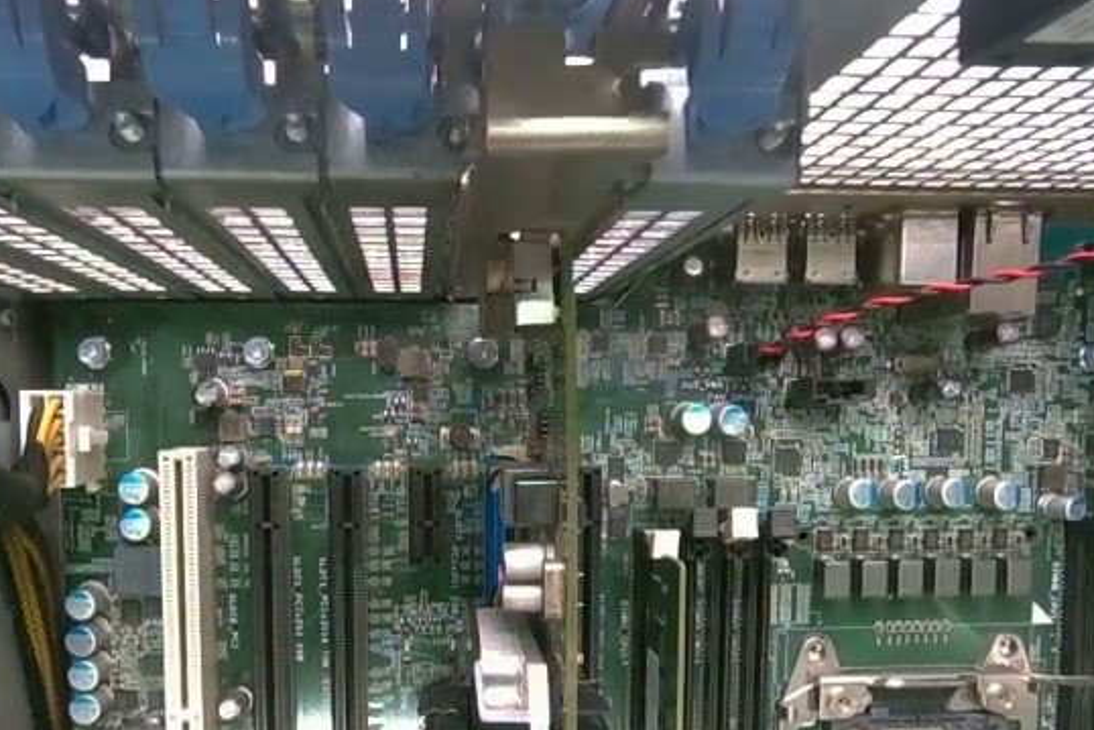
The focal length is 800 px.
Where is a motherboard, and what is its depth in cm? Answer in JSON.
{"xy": [828, 511], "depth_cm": 21.9}
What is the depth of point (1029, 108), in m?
0.133
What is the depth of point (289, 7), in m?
0.092
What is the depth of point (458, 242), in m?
0.138
